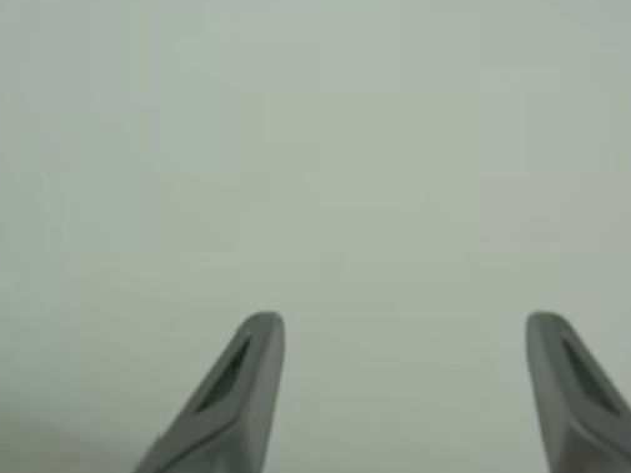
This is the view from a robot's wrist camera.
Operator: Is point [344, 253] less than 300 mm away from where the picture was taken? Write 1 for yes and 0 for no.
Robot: 0
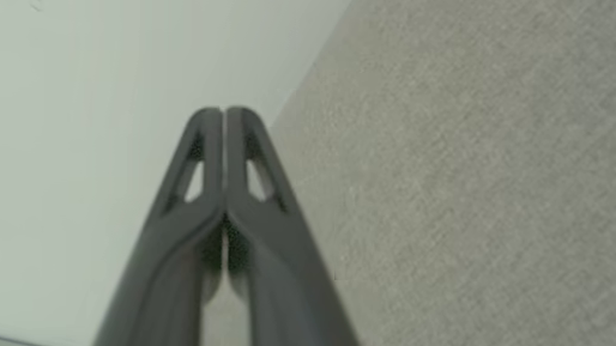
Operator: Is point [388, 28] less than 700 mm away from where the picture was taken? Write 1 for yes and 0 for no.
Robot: 1
